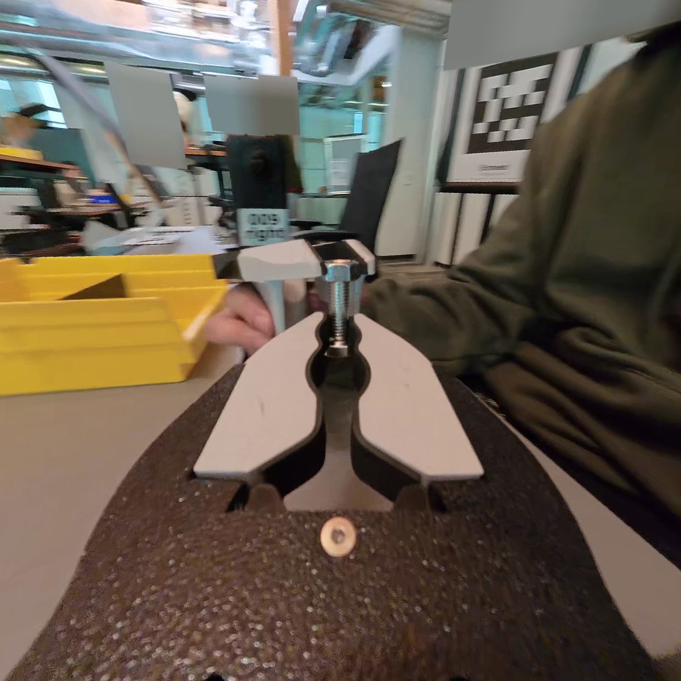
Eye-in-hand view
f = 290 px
Going by depth from the camera, is the point at (642, 581) the nearer one relative to the point at (411, 145)?
=> yes
which is nearer, the point at (356, 299) or the point at (417, 303)
=> point at (356, 299)
The point at (585, 210) is how far from the camera, in cm? Leave out the unit.
=> 27.2
How much extra distance from the camera does the point at (530, 365) have compared with the point at (32, 577), in cm? Leave out the unit.
=> 17.1
Distance between the point at (417, 303) and the point at (32, 577) please
(Unit: cm) Leave out the unit.
=> 33.4
